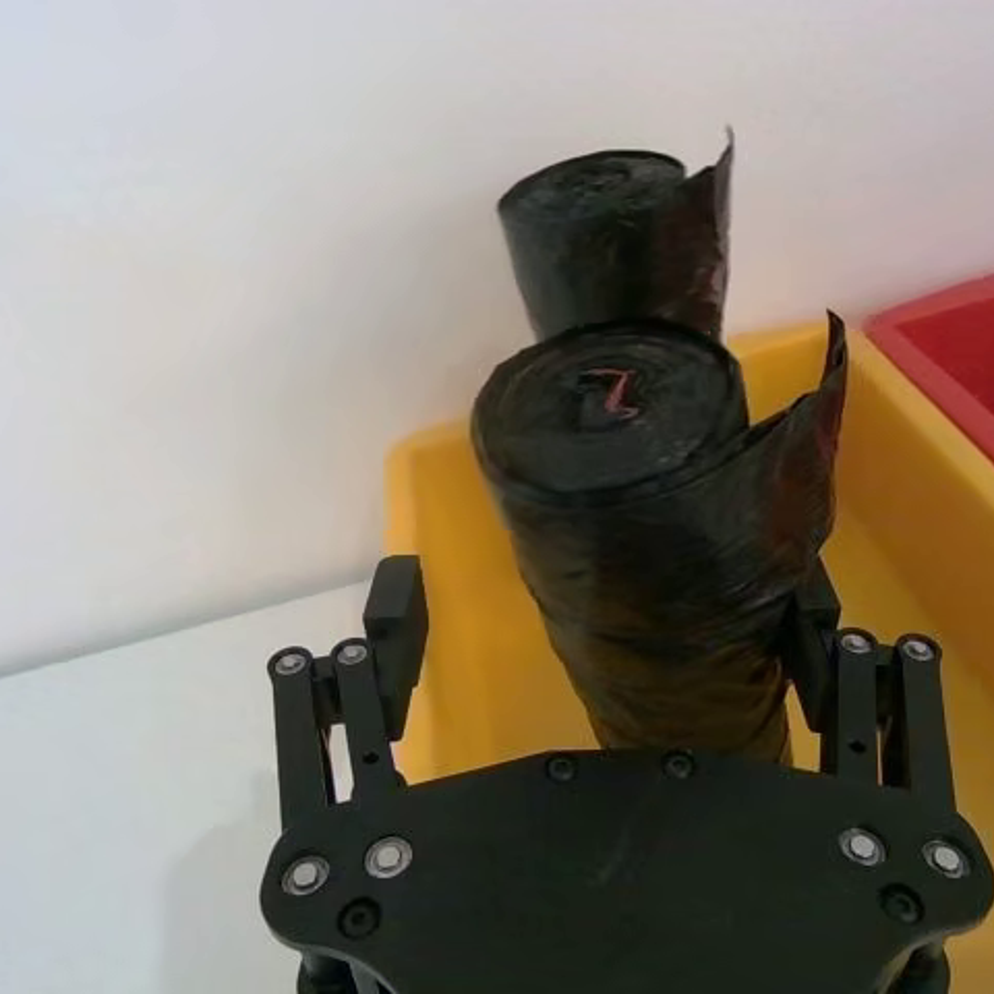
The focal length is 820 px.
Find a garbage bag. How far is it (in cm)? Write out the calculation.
Location: (616, 237)
Opposite edges: (506, 239), (726, 237)
Apparent span = sqrt((726 - 506)**2 + (239 - 237)**2) = 220 px
Actual span ~ 5.7 cm
Distance from the camera = focal length * actual span / apparent span = 820 * 5.7 / 220 = 21.2 cm
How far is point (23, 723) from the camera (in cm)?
32.2
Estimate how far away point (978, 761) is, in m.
0.242
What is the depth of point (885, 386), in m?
0.281
